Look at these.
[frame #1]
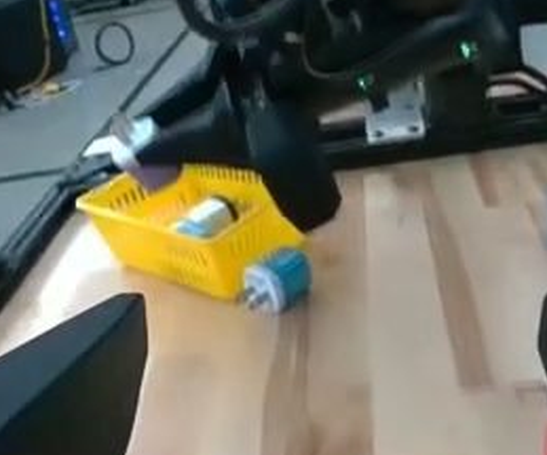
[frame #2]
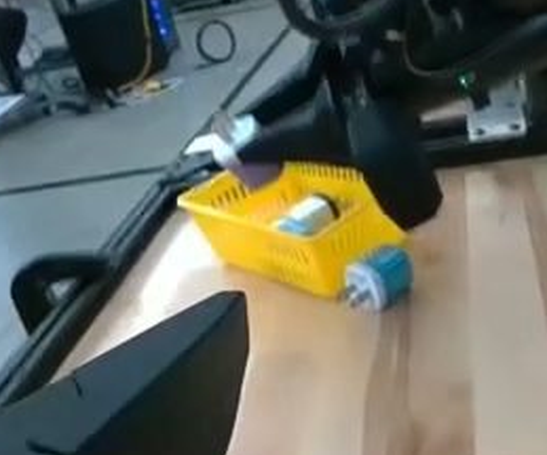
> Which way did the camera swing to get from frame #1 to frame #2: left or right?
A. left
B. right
A
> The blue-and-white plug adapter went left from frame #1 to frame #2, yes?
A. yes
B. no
B
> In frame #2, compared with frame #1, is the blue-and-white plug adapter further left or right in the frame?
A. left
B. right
B
